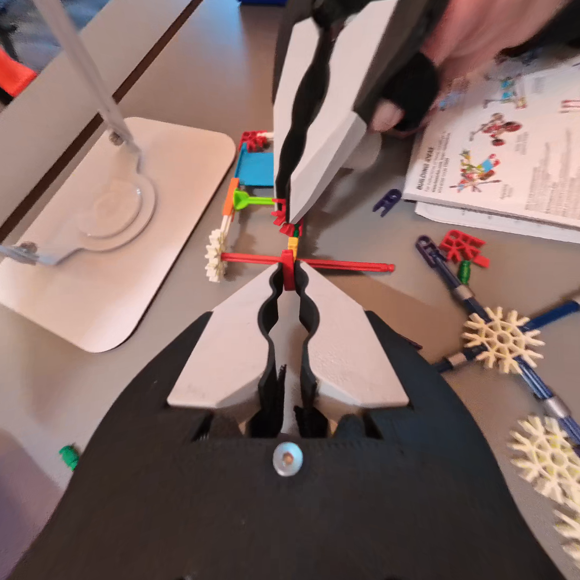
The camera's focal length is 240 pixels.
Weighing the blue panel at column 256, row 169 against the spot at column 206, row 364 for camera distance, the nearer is the spot at column 206, row 364.
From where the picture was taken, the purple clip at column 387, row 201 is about 0.188 m away.
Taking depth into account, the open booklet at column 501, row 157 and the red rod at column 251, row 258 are 0.185 m apart.
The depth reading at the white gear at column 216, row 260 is 0.175 m.
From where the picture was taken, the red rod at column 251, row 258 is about 0.176 m away.
